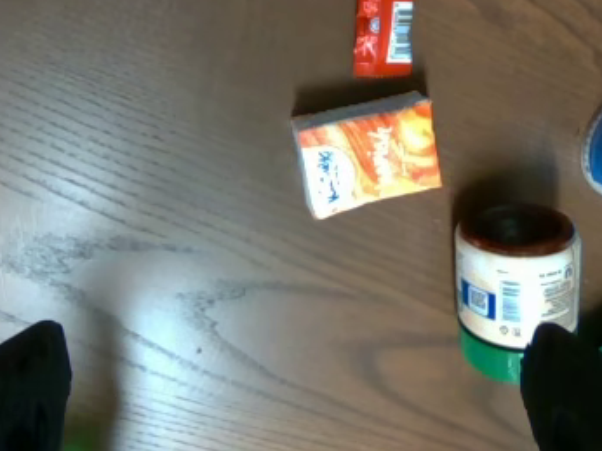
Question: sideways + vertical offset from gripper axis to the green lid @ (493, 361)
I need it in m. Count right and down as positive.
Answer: (0.116, 0.174)

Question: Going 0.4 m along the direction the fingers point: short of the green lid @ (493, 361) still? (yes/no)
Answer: no

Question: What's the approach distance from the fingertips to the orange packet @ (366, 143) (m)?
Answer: 0.195

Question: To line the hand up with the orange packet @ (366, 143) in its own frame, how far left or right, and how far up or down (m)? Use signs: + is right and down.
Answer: (0.039, 0.051)

